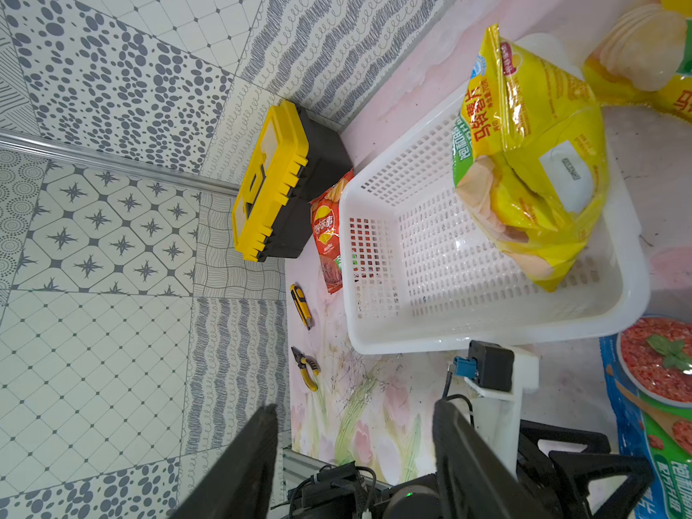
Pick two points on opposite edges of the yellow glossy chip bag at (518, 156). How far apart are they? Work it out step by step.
Actual size: about 12.1 cm
Endpoints: (458, 117), (601, 209)
Size in pixels = sqrt((601 - 458)^2 + (209 - 117)^2) = 170 px
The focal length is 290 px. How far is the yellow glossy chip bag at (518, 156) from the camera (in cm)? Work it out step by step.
Distance from the camera = focal length * actual size / size in pixels = 290 * 12.1 / 170 = 20.6 cm
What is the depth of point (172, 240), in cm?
81.9
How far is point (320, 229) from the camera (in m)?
0.607
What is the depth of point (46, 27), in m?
0.489
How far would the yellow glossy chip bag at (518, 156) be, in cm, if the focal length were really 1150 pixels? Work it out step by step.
Distance from the camera = focal length * actual size / size in pixels = 1150 * 12.1 / 170 = 81.9 cm
